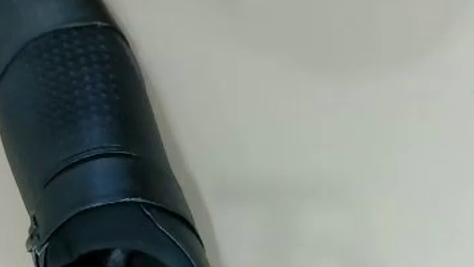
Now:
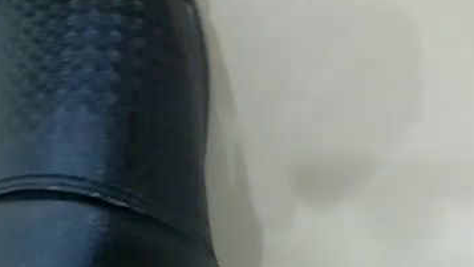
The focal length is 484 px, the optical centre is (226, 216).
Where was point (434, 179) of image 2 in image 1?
[280, 154]
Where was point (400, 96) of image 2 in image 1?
[255, 106]
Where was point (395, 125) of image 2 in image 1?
[253, 124]
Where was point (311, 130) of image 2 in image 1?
[202, 131]
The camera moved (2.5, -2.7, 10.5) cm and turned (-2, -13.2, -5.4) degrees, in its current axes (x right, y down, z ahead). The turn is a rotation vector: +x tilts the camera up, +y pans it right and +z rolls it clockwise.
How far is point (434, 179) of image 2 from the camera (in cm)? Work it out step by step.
In image 1: (280, 154)
Lens distortion: too large to triangulate
Estimated depth ≈ 16.2 cm
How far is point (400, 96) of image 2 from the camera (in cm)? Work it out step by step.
In image 1: (255, 106)
Lens distortion: too large to triangulate
Estimated depth ≈ 15.7 cm
